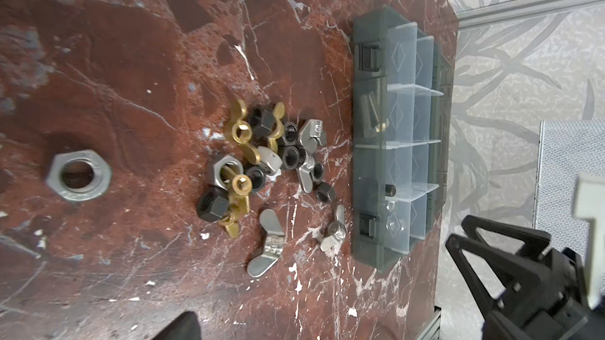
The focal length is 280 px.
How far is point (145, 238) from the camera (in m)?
0.178
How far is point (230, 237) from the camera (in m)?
0.228
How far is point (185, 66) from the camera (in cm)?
19.0
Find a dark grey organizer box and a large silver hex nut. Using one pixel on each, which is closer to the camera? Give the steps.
Dark grey organizer box: pixel (402, 68), depth ≈ 36.9 cm
Large silver hex nut: pixel (78, 178), depth ≈ 15.0 cm
Comparison: 15.0 < 36.9
Closer: large silver hex nut
